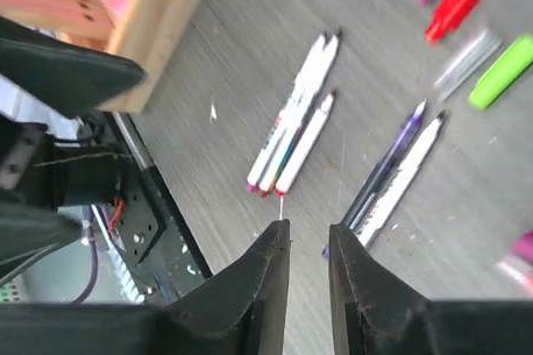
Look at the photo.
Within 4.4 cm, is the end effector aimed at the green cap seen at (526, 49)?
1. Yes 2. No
2
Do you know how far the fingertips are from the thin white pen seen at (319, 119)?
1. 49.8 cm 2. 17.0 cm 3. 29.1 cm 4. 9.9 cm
2
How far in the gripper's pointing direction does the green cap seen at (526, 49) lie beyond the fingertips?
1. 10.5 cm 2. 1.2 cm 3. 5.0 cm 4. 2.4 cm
1
